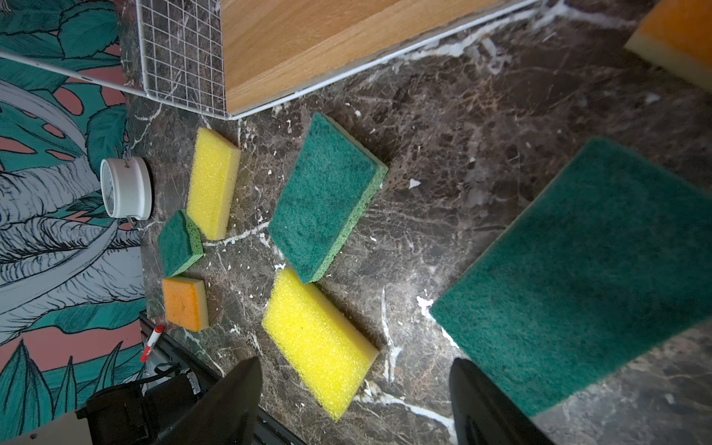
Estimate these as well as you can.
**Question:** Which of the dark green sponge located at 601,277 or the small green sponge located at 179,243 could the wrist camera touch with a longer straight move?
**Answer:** the small green sponge

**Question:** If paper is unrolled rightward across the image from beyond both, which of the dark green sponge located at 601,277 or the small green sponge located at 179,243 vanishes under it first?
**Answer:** the small green sponge

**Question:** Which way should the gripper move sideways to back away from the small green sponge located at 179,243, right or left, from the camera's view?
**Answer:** right

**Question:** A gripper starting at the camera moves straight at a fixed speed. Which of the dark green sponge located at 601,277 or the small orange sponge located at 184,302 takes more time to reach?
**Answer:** the small orange sponge

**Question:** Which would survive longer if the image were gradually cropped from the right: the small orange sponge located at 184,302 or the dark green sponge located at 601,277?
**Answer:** the small orange sponge

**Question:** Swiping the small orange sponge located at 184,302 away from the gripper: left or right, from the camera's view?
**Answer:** left

